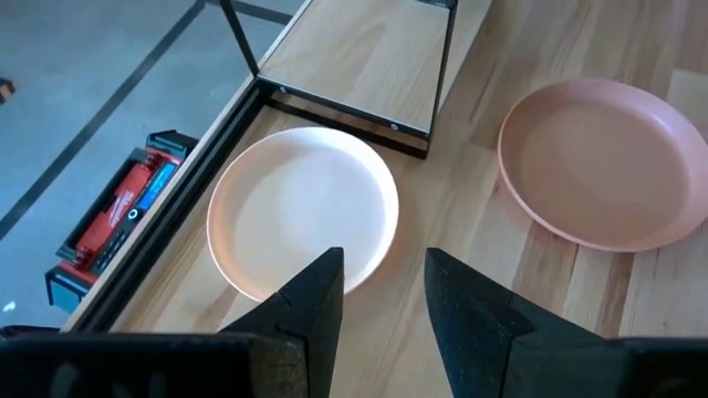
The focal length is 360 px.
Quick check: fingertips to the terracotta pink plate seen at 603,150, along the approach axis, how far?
approximately 26.2 centimetres
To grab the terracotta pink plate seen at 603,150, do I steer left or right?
right
